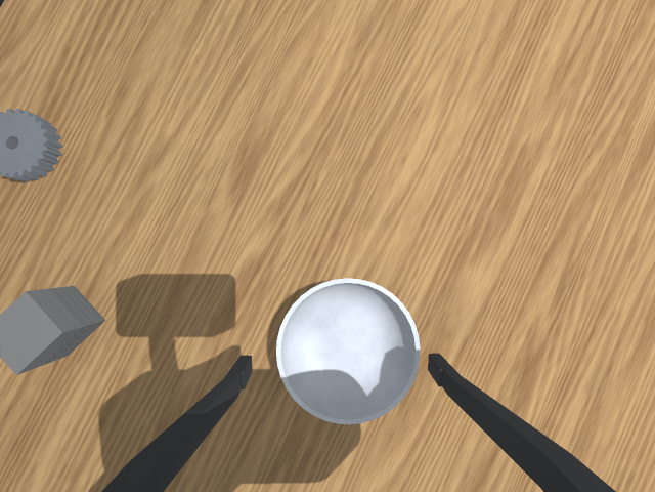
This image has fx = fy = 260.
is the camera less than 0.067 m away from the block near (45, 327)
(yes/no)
No
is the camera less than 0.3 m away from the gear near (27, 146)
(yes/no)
Yes
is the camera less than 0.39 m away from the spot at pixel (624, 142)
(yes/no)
Yes
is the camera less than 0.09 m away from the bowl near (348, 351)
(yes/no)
No
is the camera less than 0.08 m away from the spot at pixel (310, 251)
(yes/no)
No
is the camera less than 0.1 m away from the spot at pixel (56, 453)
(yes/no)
No
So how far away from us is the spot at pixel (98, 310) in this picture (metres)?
Roughly 0.192 m
